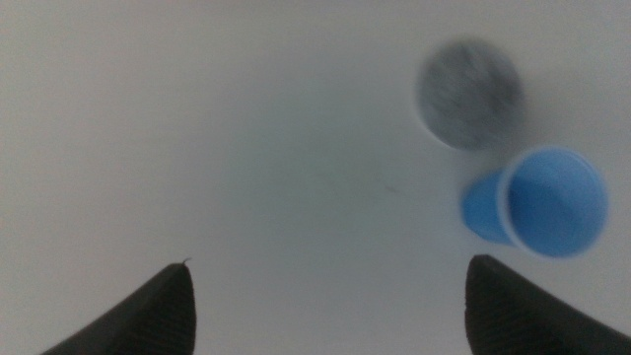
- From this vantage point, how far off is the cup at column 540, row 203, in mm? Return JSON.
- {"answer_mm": 302}
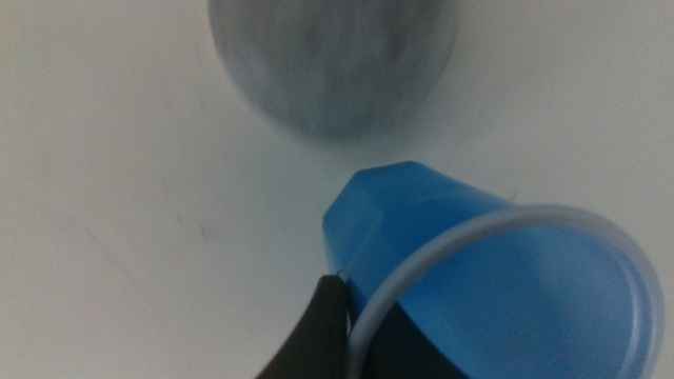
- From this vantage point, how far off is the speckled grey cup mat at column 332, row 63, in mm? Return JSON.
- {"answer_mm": 178}
